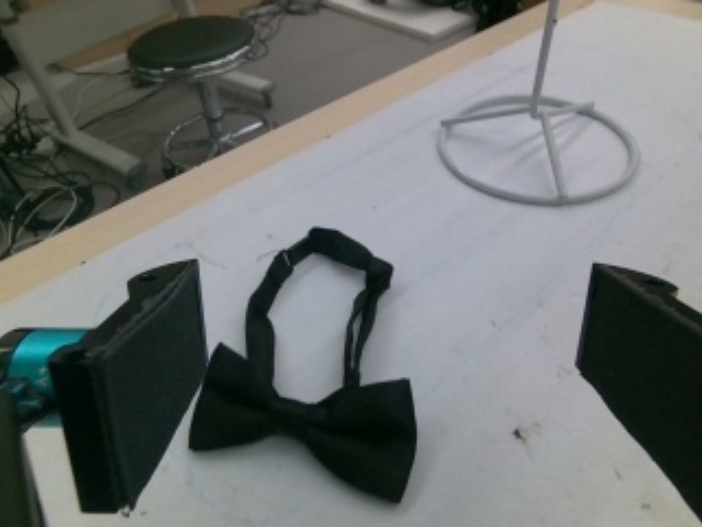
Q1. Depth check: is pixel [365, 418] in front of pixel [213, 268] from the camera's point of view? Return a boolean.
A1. True

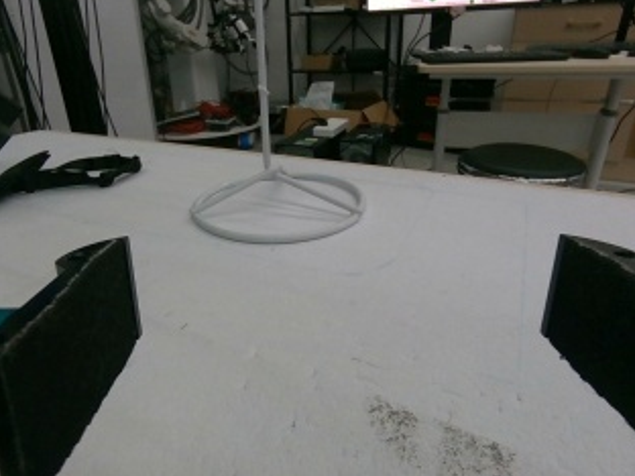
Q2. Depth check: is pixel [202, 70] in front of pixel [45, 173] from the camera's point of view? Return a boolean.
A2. False

